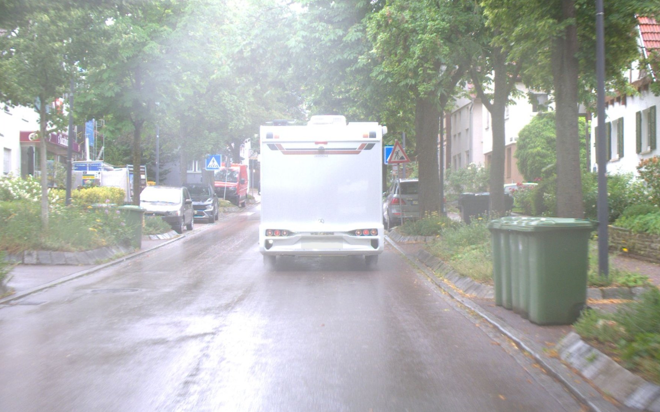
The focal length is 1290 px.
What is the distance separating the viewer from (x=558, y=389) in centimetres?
944

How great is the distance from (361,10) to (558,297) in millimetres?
21652

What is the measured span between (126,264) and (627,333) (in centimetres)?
1697

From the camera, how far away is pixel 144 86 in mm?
38633

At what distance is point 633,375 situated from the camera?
29.4 feet

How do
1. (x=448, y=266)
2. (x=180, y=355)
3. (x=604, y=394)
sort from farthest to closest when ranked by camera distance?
(x=448, y=266) → (x=180, y=355) → (x=604, y=394)

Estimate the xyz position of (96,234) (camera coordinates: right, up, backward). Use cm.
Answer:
(-473, -58, -2624)

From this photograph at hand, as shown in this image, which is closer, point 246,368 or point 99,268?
point 246,368

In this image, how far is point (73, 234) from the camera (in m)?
25.7

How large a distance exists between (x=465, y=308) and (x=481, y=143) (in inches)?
2049

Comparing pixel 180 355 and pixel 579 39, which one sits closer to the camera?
pixel 180 355

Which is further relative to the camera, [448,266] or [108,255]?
[108,255]

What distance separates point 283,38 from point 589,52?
687 inches

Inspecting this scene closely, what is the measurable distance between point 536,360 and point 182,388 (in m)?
3.05

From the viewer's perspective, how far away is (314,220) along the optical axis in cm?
2282

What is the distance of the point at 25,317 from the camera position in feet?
50.0

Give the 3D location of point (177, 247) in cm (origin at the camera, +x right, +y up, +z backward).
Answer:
(-373, -102, -3173)

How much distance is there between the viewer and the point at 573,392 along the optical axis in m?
9.31

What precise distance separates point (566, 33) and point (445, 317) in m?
4.84

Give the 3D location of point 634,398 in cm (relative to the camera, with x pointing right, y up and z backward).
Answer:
(198, -125, -842)

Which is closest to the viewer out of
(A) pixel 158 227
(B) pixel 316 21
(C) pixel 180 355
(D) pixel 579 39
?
(C) pixel 180 355

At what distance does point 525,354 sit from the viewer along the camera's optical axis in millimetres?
11308

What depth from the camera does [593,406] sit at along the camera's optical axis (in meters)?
8.54
